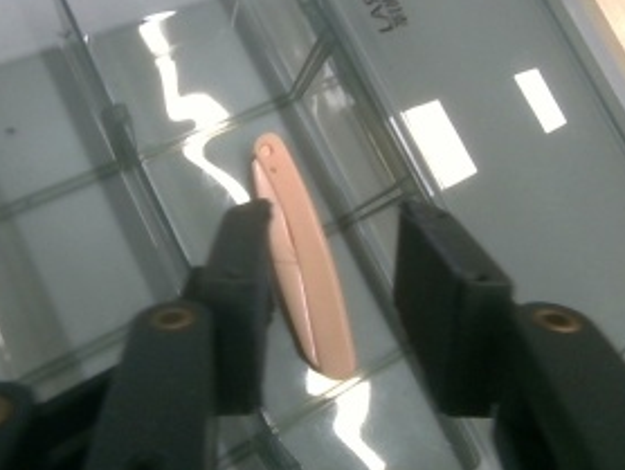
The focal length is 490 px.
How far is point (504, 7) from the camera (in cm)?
20.0
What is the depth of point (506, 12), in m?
0.201
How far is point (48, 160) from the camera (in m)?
0.151
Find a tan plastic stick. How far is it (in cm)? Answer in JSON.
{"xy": [304, 266], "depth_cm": 15.3}
